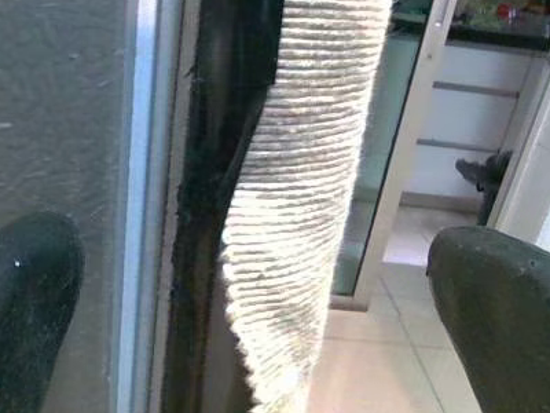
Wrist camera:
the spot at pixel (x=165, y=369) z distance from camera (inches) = 4.7
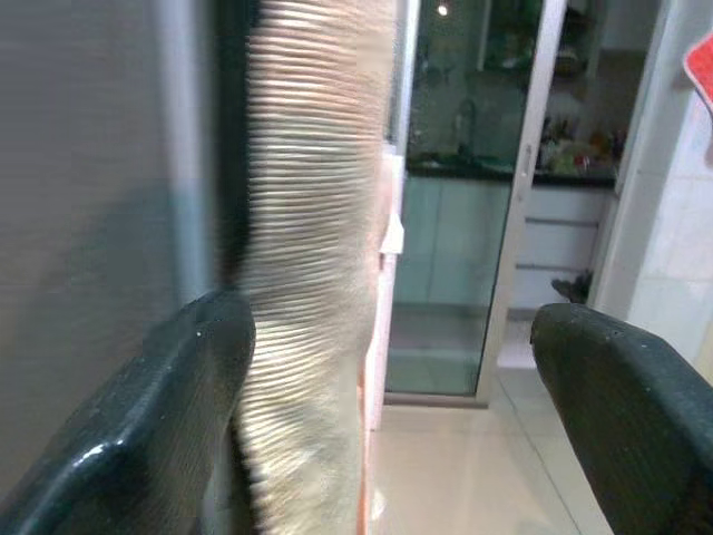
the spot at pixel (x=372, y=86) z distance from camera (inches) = 4.3
